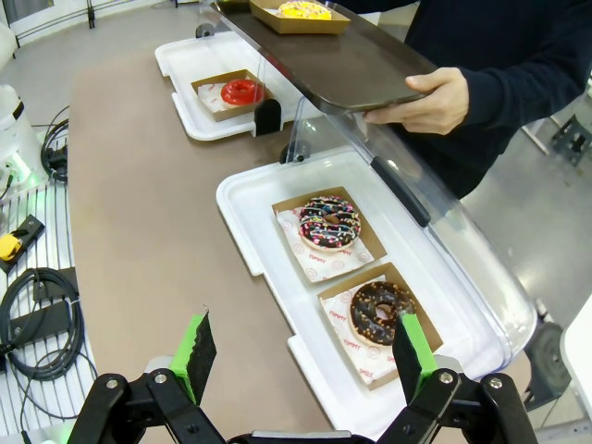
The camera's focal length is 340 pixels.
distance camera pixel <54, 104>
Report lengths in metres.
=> 1.888 m
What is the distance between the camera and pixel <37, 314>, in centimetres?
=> 50.0 cm
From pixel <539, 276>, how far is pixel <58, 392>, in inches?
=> 90.6 in
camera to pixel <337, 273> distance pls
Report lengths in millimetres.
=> 481 mm
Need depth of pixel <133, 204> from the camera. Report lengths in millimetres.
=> 517 mm
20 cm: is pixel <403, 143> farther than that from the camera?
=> yes
